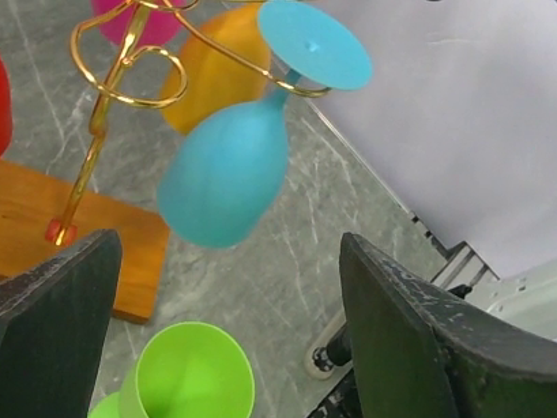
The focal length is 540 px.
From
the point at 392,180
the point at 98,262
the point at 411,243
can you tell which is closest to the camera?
the point at 98,262

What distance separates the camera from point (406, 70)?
0.802m

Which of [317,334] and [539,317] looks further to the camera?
[317,334]

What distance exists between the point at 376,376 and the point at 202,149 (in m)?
0.257

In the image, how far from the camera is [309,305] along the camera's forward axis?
64.6 centimetres

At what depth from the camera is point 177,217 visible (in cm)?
37.7

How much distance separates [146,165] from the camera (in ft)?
2.084

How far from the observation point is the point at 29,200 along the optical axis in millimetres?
517

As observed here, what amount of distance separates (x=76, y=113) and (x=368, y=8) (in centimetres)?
46.0

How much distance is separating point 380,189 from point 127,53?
56.6cm

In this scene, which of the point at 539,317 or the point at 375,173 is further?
the point at 375,173

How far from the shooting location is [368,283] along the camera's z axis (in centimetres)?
12.3

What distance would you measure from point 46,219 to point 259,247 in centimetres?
25.0

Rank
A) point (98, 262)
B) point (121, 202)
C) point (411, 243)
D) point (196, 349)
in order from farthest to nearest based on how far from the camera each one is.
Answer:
point (411, 243)
point (121, 202)
point (196, 349)
point (98, 262)

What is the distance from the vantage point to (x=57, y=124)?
1.976 ft

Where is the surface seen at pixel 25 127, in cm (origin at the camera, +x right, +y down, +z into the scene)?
(-28.5, -9.2, 58.0)

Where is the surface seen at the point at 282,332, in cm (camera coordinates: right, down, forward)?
(0.4, 13.8, 60.7)

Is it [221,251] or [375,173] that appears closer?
[221,251]

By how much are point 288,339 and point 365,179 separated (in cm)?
32.0

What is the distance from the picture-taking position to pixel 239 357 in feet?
1.262

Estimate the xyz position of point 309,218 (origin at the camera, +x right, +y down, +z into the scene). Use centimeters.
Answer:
(4.1, 1.2, 72.4)

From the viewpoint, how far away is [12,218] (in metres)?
0.500

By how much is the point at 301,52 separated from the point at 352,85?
3.3 centimetres
